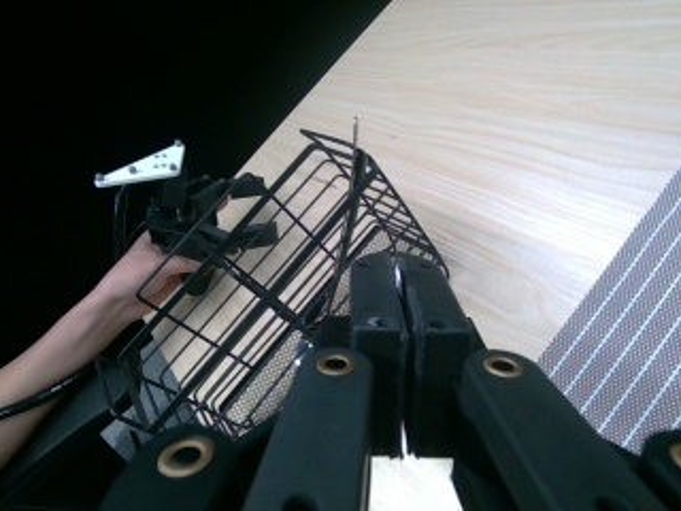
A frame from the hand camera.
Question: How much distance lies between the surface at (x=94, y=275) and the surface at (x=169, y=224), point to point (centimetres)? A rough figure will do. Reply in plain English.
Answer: A straight line from the surface at (x=94, y=275) to the surface at (x=169, y=224) would be 84 cm long.

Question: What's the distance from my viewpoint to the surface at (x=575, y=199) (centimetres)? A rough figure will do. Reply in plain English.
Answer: From the viewpoint of this photo, the surface at (x=575, y=199) is 34 cm away.

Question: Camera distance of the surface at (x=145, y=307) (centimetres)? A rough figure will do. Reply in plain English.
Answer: The surface at (x=145, y=307) sits 48 cm from the camera.

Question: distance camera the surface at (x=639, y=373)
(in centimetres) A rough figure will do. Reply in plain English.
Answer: In camera coordinates, the surface at (x=639, y=373) has a depth of 25 cm.

